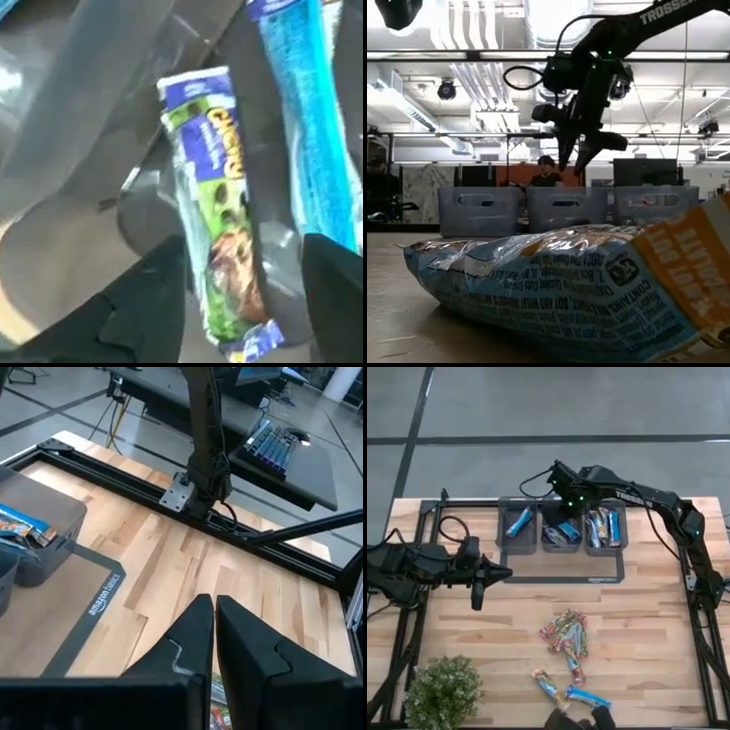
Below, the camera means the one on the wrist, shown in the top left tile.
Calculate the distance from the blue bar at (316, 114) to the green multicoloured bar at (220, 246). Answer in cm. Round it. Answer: Straight line: 7 cm.
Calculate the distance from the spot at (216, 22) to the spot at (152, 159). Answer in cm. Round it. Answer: Straight line: 7 cm.
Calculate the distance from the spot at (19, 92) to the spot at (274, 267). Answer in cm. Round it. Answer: Straight line: 16 cm.
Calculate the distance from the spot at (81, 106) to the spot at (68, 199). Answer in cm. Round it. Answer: Straight line: 8 cm.
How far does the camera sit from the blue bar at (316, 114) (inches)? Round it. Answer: That's 7 in.
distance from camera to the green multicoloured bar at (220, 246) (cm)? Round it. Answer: I'd estimate 20 cm.
